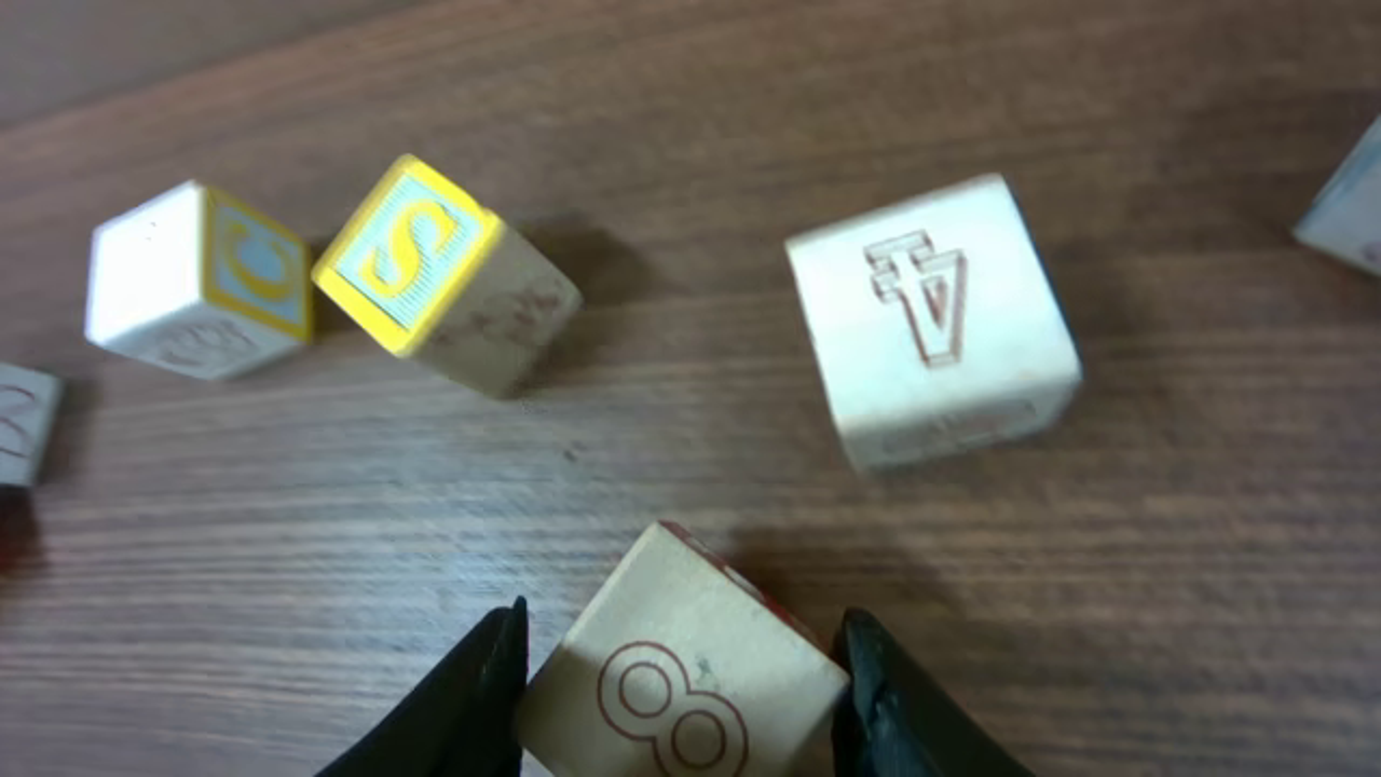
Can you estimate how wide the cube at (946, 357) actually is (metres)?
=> Around 0.030 metres across.
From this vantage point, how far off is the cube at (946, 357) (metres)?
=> 0.090 metres or so.
